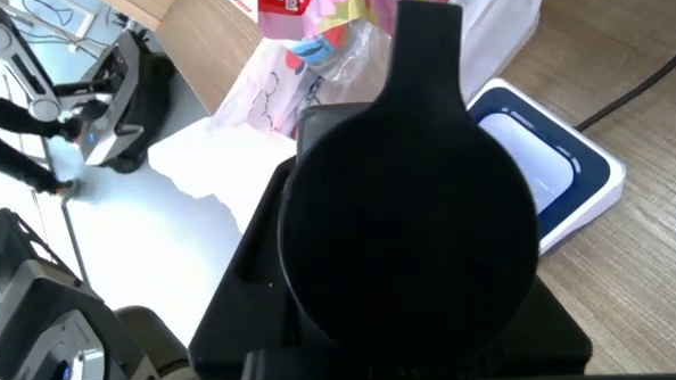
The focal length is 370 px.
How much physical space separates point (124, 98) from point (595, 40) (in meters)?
1.788

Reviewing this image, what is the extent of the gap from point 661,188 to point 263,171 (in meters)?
0.264

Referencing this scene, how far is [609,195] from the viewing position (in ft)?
0.702

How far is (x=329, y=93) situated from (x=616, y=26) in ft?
0.775

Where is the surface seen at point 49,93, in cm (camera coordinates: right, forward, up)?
(-128.5, 160.5, 42.9)

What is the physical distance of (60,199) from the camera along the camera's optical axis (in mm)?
2291

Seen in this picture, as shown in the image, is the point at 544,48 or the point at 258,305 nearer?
the point at 258,305

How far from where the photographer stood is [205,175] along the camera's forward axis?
29.2cm

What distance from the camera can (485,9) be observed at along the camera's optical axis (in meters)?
0.264

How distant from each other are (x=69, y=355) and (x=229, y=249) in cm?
98.2

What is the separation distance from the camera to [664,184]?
227 mm

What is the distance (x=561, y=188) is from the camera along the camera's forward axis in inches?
8.69

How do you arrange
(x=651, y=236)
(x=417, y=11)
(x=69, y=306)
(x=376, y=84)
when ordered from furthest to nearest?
(x=69, y=306) → (x=376, y=84) → (x=651, y=236) → (x=417, y=11)

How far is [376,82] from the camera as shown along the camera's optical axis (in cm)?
35.8

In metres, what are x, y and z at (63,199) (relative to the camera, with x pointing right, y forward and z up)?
(-1.740, 2.291, -0.061)

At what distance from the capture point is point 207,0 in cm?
52.2

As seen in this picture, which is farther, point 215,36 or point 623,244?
point 215,36

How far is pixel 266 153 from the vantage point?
0.292 meters

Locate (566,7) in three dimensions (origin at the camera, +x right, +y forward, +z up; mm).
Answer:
(166, 272, 133)

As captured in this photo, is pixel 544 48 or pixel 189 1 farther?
pixel 189 1

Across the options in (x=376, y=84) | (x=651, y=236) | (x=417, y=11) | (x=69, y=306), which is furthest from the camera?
(x=69, y=306)

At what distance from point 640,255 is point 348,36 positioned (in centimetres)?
27.4

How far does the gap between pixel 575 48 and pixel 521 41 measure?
0.122 feet
